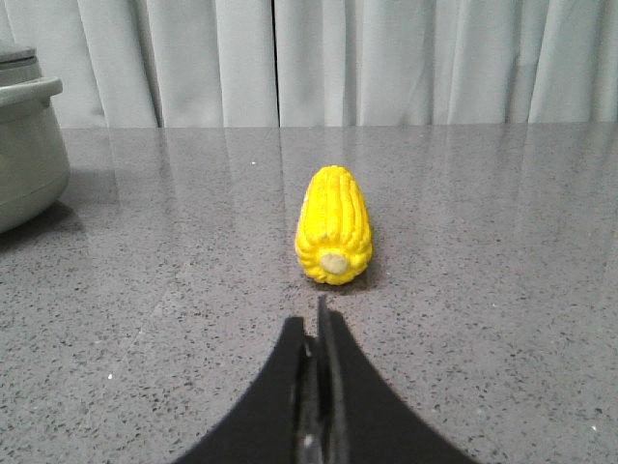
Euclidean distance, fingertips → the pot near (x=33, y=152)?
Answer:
Close to 0.363 meters.
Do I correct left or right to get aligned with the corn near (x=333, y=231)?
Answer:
Right, I think.
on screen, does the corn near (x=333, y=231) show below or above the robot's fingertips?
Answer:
The corn near (x=333, y=231) appears above the robot's fingertips in the image.
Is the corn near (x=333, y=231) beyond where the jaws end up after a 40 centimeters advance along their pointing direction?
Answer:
No
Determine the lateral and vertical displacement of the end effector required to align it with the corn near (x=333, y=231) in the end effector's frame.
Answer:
It's 0.013 meters to the right and 0.039 meters down in the gripper's frame.
